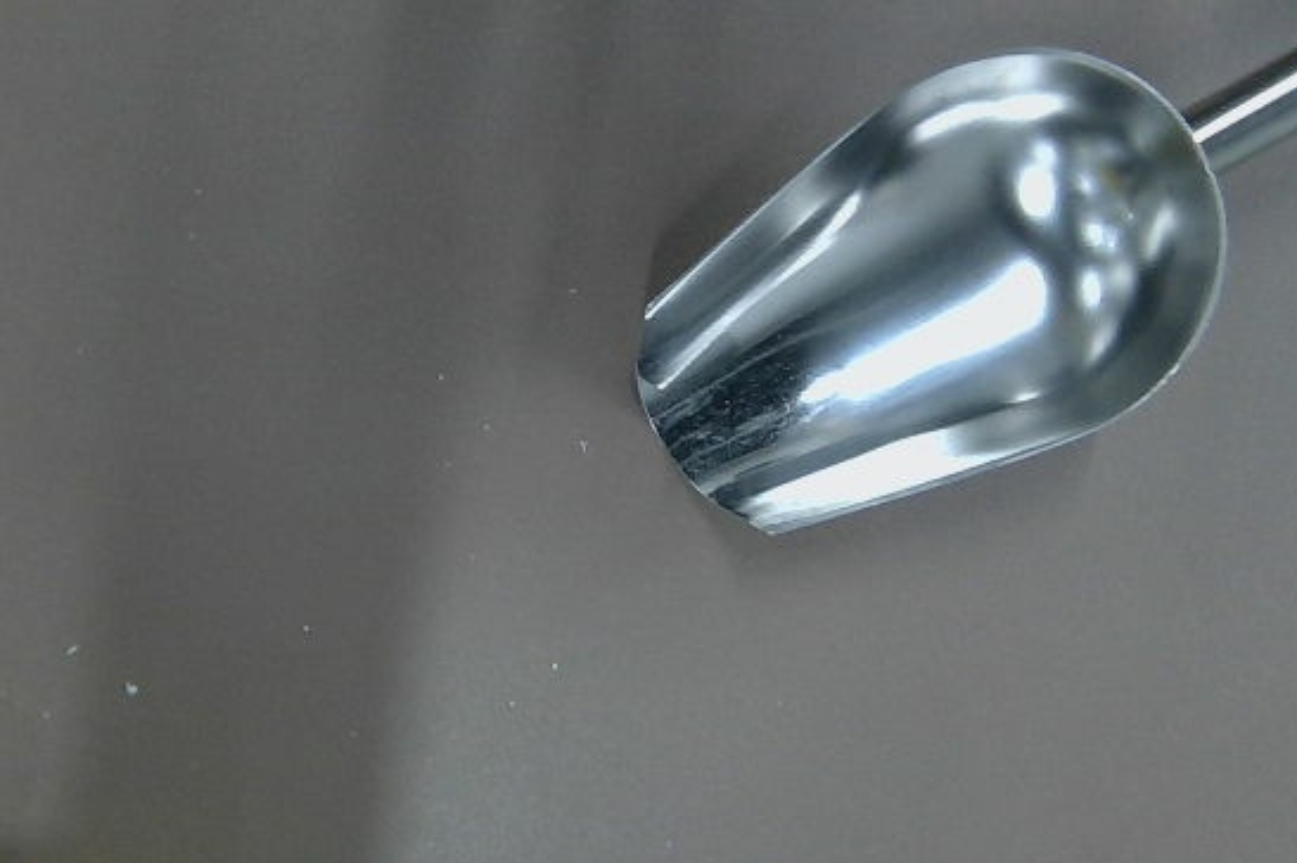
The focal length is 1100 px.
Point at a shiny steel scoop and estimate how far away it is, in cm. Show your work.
Pixel: (982, 276)
Opposite edges: (954, 70), (1083, 432)
Size in the image = √((1083 - 954)² + (432 - 70)²) = 384 px
Real size ≈ 9.7 cm
Distance from the camera = focal length × real size / size in the image = 1100 × 9.7 / 384 = 27.8 cm
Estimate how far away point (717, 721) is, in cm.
31.2
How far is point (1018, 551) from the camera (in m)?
0.311
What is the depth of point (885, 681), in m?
0.313
